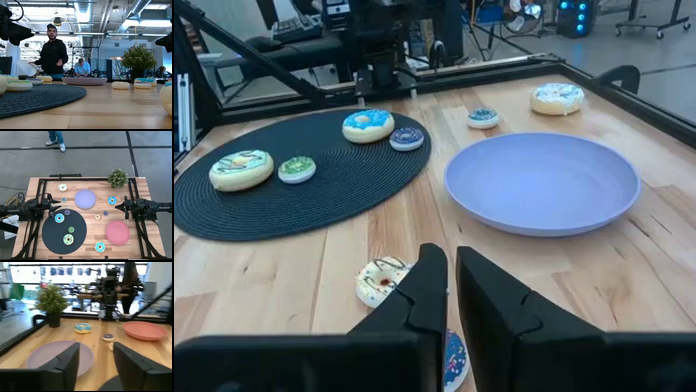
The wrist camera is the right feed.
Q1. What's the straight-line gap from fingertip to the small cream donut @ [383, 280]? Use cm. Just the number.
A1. 18.8

